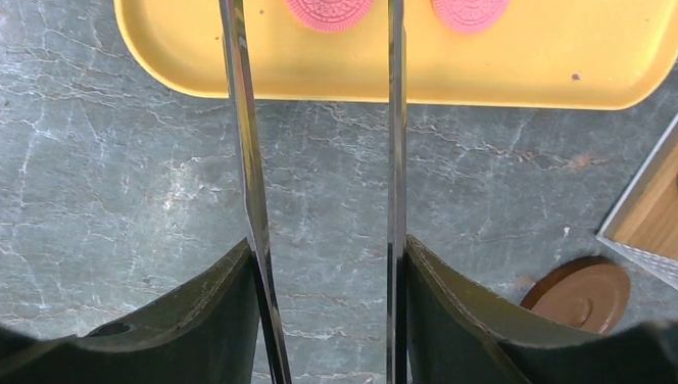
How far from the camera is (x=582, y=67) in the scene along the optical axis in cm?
26.2

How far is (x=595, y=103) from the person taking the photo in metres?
0.270

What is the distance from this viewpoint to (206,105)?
0.208 metres

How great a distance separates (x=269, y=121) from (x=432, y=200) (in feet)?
0.380

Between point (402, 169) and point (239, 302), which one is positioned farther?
point (402, 169)

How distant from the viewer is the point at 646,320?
0.423 meters

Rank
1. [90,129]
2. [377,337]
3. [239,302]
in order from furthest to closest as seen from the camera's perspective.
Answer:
1. [377,337]
2. [90,129]
3. [239,302]

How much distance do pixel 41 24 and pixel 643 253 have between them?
0.414 meters

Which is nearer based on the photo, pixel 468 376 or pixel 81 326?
pixel 468 376

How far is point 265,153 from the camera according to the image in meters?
0.228

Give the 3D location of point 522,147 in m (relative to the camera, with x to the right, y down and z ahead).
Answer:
(0.116, -0.028, 0.279)

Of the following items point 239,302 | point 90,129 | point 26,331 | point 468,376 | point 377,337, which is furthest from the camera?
point 377,337

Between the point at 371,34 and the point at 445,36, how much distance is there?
0.041 meters

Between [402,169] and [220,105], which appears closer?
[220,105]

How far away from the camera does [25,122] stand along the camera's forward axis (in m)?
0.187

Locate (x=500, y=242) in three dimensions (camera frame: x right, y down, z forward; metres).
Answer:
(0.115, 0.036, 0.312)

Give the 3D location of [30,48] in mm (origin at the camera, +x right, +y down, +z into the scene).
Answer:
(-126, -58, 176)

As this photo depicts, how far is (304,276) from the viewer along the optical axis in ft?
0.890

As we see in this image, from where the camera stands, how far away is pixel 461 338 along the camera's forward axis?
7.5 centimetres

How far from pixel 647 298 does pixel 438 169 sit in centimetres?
28.9

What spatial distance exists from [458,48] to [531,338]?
0.645 ft

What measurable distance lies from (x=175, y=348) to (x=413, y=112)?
201 millimetres

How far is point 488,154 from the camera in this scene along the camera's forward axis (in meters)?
0.273
